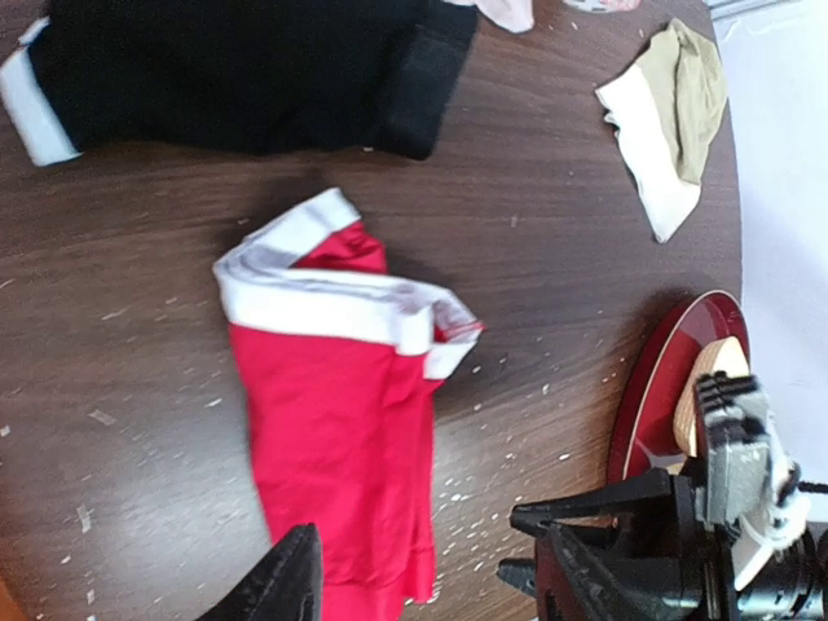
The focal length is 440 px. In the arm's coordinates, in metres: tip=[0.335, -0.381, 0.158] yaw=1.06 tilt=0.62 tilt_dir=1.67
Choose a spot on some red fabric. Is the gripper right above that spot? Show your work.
Red fabric: pixel (340, 406)
Spot straight below the gripper: (306, 414)
Error right in the image ≈ 0.018 m
Error up in the image ≈ 0.000 m
Image right, in the arm's axes = (cos(yaw), sin(yaw)) = (cos(1.06), sin(1.06)) = (0.489, 0.872)
Image up, in the arm's axes = (-sin(yaw), cos(yaw)) = (-0.872, 0.489)
Move = error right * image right + error up * image up = 0.018 * (0.489, 0.872) + 0.000 * (-0.872, 0.489) = (0.009, 0.016) m
New position = tip + move = (0.335, -0.381) + (0.009, 0.016) = (0.344, -0.365) m
Length of the move = sqrt(0.009^2 + 0.016^2) = 0.018 m
Lined up (within 0.02 m)? 0.018 < 0.02, so yes
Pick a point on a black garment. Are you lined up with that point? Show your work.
Black garment: pixel (251, 76)
Spot straight below the gripper: (306, 414)
Error right in the image ≈ -0.026 m
Error up in the image ≈ 0.159 m
Image right, in the arm's axes = (cos(yaw), sin(yaw)) = (cos(1.06), sin(1.06)) = (0.489, 0.872)
Image up, in the arm's axes = (-sin(yaw), cos(yaw)) = (-0.872, 0.489)
Move = error right * image right + error up * image up = -0.026 * (0.489, 0.872) + 0.159 * (-0.872, 0.489) = (-0.151, 0.055) m
New position = tip + move = (0.335, -0.381) + (-0.151, 0.055) = (0.184, -0.326) m
Length of the move = sqrt((-0.151)^2 + 0.055^2) = 0.161 m
Lined up (within 0.02 m)? 0.161 >= 0.02, so no
